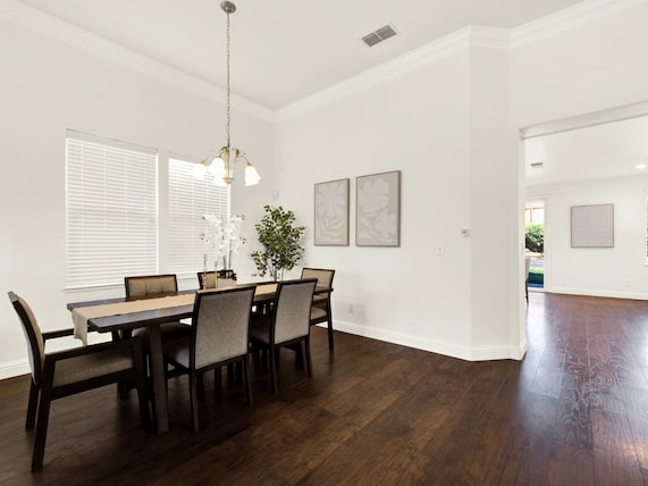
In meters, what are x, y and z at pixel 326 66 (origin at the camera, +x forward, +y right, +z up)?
(4.18, 0.03, 2.21)

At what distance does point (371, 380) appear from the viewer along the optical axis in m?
3.00

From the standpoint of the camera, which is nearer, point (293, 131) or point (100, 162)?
point (100, 162)

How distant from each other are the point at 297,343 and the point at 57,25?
3.95m

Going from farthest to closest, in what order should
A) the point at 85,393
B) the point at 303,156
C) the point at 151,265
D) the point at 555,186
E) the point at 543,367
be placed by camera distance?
the point at 555,186, the point at 303,156, the point at 151,265, the point at 543,367, the point at 85,393

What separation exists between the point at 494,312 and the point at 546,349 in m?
1.00

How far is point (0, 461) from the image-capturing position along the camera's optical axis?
189cm

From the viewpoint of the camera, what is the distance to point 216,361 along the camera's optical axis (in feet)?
7.72

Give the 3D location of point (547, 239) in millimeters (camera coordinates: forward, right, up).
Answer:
(8654, 5825, 103)

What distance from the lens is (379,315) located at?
427 cm

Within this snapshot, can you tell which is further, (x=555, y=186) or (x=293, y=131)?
(x=555, y=186)

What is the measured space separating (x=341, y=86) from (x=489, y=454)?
4.40 metres

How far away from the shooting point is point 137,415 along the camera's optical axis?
2.41 m

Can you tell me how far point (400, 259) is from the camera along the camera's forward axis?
408cm

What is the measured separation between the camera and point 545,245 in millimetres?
8685

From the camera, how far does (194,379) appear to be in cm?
223

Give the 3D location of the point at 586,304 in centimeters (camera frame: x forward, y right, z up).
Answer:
(676, 534, -126)

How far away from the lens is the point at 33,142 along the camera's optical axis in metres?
3.23

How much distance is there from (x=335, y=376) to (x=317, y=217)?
8.13 ft

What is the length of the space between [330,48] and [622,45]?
107 inches

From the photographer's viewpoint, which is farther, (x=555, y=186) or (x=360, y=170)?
(x=555, y=186)

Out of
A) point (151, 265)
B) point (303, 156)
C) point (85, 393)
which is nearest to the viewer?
point (85, 393)

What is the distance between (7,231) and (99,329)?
2030 mm
